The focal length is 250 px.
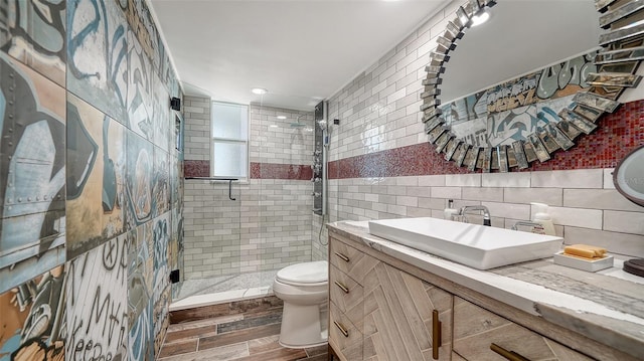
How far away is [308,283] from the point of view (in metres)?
1.94

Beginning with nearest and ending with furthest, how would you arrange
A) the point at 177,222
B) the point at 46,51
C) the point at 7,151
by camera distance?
the point at 7,151, the point at 46,51, the point at 177,222

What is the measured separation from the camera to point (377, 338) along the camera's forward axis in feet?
3.78

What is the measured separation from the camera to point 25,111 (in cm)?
58

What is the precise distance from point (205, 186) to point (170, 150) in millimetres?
1009

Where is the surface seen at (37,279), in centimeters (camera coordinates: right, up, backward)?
(-72, -25, -63)

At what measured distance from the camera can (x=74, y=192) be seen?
0.77 metres

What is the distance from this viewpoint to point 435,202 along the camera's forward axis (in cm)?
159

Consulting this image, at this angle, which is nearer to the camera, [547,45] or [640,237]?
[640,237]

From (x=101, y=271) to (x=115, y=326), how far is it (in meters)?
0.32

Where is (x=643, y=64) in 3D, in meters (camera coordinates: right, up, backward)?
(1.05, 0.38, -0.80)

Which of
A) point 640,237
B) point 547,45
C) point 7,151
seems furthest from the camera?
point 547,45

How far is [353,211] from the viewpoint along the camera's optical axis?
2545mm

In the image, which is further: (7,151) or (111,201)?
(111,201)

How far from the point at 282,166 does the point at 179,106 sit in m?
1.41

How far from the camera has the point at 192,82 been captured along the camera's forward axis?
273cm

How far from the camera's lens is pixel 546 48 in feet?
3.37

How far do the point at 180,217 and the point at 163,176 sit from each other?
1053 mm

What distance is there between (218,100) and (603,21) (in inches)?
131

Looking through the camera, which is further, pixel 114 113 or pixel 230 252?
pixel 230 252

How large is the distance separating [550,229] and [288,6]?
1817 mm

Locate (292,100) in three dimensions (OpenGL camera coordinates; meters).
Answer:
(-0.38, 1.04, -3.17)

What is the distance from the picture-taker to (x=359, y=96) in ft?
8.04
